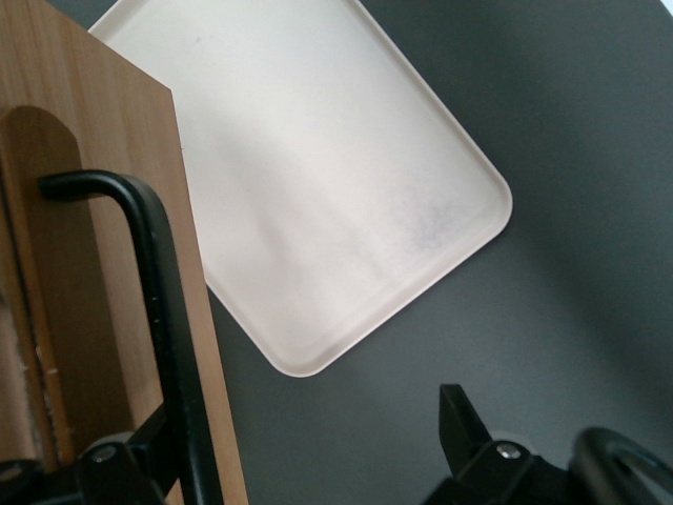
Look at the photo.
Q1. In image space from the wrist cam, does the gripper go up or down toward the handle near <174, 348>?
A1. Head up to aim at the handle near <174, 348>.

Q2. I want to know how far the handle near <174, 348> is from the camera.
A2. Roughly 4 in.

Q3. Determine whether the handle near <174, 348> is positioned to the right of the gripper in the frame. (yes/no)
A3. No

